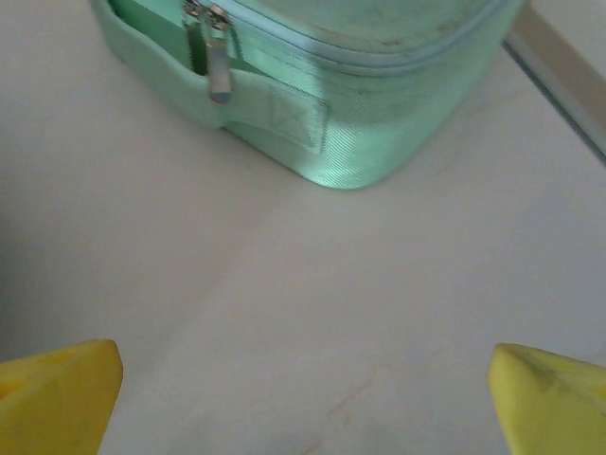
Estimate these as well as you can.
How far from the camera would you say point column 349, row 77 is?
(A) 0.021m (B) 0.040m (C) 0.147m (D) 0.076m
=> C
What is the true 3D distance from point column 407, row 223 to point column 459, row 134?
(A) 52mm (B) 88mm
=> B
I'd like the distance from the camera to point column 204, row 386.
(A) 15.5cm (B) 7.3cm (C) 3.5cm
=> A
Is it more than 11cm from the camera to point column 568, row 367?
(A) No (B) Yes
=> A
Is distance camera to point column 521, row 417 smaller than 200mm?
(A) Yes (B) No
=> A
